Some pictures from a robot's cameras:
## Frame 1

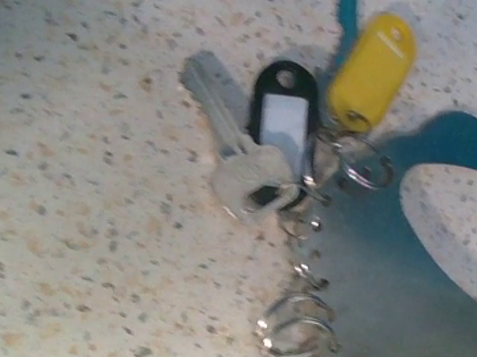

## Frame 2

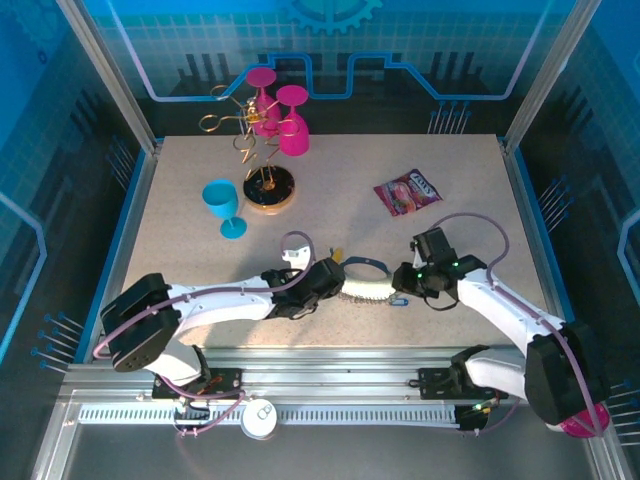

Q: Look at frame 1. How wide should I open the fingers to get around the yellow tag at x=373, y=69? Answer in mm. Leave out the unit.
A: 22
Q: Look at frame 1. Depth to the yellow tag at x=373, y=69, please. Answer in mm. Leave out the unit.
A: 179
